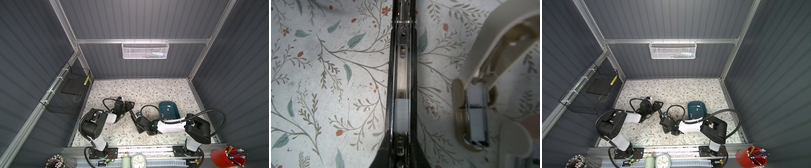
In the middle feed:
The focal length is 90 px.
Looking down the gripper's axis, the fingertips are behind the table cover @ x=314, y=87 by 6.0 centimeters.
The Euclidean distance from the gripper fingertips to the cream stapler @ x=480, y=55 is 9.0 centimeters.
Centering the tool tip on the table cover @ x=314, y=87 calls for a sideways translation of 12.4 centimeters left.
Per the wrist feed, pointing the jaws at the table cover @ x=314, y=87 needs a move up.
